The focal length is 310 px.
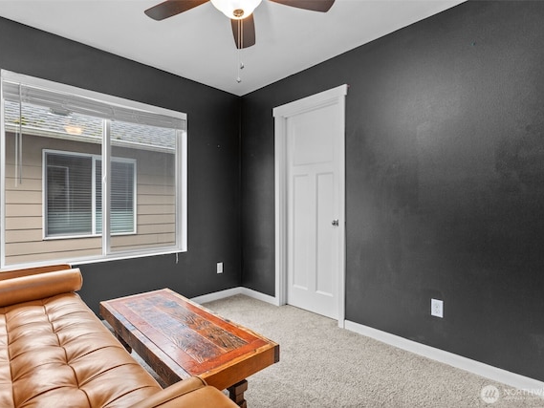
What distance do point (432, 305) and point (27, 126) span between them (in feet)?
11.7

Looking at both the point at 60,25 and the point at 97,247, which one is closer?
the point at 60,25

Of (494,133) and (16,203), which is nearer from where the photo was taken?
(494,133)

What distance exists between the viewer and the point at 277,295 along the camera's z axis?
3.55 meters

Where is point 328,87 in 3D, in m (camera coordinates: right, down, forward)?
(0.55, -1.14, 3.07)

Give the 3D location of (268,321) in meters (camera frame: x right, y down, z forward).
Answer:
(-0.04, 1.16, 3.06)

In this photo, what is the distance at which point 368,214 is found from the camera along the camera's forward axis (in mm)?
2759

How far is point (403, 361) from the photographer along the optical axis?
2.31 meters

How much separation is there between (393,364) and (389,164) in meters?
1.53

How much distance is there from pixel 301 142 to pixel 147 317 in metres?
2.32

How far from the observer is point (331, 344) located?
257cm

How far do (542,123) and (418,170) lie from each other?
2.49ft

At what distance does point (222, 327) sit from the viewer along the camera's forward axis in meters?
1.80

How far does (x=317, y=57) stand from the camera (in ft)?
9.97

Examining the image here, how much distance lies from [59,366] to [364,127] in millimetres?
2650

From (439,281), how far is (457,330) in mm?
345

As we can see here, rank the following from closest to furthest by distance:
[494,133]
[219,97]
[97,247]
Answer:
[494,133] < [97,247] < [219,97]

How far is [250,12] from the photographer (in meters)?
1.72

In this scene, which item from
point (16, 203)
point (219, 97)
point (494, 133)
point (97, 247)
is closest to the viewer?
point (494, 133)

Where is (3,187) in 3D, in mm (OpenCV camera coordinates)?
(-2071, -126, 2340)

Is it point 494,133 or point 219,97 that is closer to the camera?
point 494,133

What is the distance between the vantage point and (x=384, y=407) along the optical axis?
178cm

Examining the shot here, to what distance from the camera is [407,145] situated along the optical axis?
252cm
